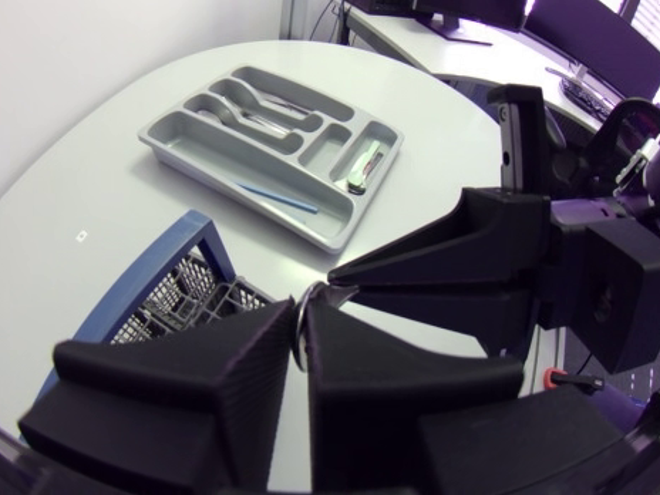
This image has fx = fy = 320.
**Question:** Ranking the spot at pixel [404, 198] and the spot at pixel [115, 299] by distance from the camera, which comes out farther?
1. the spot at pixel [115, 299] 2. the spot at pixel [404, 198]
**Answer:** 2

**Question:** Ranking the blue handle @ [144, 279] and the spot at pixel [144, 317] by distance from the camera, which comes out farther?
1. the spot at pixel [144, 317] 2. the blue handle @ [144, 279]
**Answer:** 1

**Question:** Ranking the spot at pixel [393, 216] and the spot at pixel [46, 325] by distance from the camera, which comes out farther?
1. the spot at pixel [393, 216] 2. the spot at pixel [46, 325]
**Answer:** 1

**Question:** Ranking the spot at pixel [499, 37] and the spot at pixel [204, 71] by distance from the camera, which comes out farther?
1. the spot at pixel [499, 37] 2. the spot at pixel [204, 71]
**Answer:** 1

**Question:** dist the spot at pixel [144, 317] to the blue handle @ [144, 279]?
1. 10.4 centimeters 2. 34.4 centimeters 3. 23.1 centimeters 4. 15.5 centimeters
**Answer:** 1

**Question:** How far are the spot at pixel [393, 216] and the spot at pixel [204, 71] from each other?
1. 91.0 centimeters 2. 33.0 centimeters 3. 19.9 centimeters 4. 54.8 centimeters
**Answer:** 4

